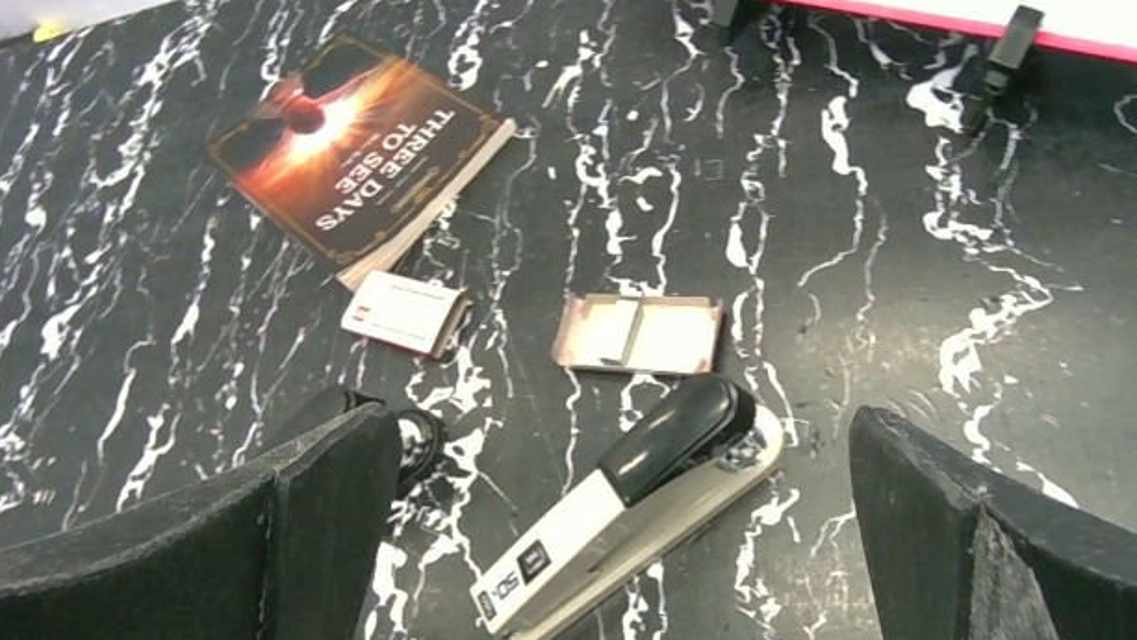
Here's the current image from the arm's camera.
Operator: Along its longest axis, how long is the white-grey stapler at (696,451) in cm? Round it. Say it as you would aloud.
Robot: fourteen centimetres
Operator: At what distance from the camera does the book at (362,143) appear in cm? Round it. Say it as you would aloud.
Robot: fifty-four centimetres
